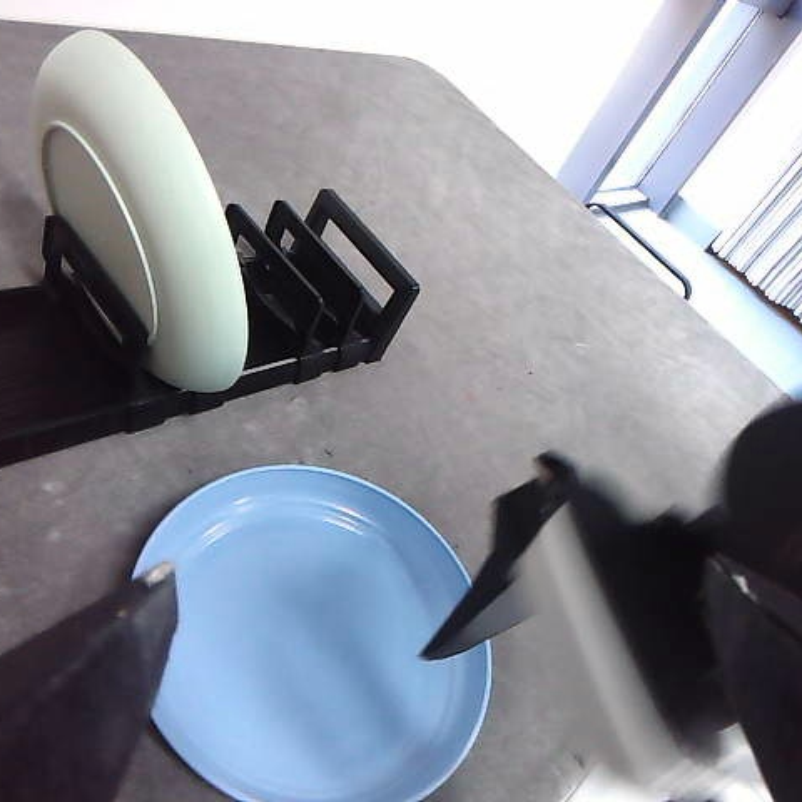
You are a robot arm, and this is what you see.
Q1. To slide the black plate rack at <7, 375> to the horizontal centre of the photo, which way should it move, left or right?
A1. right

Q2. If the camera panned left, would the black plate rack at <7, 375>'s distance from the centre of the view grow?
A2. no

